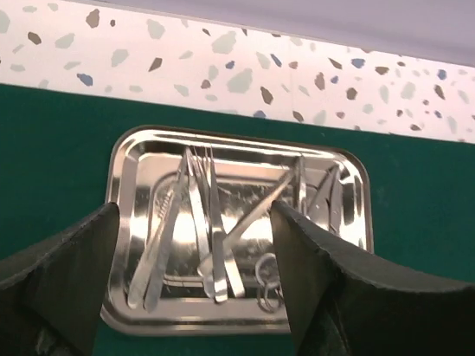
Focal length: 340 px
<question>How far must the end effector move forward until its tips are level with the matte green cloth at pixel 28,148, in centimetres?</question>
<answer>10.4 centimetres</answer>
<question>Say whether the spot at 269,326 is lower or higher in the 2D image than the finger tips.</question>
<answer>Lower</answer>
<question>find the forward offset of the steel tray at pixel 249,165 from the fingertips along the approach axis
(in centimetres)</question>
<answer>12.0 centimetres</answer>
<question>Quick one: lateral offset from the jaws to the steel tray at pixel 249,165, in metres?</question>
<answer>0.042 metres right</answer>
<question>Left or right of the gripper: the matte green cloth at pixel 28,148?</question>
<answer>Left</answer>
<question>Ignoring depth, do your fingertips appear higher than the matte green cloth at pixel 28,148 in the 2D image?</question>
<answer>No</answer>
